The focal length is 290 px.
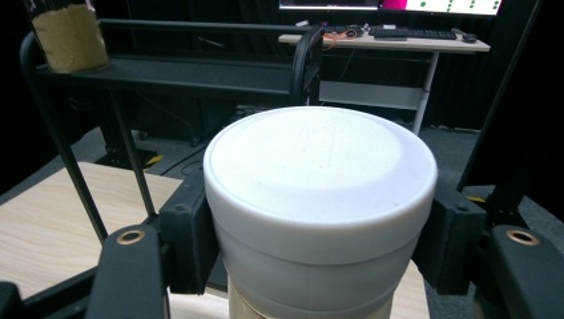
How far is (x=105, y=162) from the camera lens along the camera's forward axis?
161.8 centimetres

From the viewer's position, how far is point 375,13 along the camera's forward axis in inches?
73.36

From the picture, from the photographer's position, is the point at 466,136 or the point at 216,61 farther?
the point at 466,136

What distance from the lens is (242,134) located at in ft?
0.263

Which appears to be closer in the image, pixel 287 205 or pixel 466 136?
pixel 287 205

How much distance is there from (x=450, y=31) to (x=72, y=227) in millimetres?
2098

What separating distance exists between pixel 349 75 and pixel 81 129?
5.834ft

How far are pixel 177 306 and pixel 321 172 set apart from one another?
37.9cm

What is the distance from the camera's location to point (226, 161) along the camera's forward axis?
69 mm

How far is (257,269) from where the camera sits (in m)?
0.064

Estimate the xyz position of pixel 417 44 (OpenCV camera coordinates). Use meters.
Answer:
(0.673, -0.573, 1.433)

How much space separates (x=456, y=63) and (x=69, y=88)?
2.476 m

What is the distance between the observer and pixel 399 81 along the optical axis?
203.7 centimetres

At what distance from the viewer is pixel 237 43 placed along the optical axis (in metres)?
2.267

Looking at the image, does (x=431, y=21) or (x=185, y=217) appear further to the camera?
(x=431, y=21)

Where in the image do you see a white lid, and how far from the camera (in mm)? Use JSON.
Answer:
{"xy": [319, 200], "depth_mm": 58}

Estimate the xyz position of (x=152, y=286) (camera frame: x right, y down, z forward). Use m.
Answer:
(-0.023, 0.023, 0.052)

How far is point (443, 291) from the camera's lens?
0.073 metres
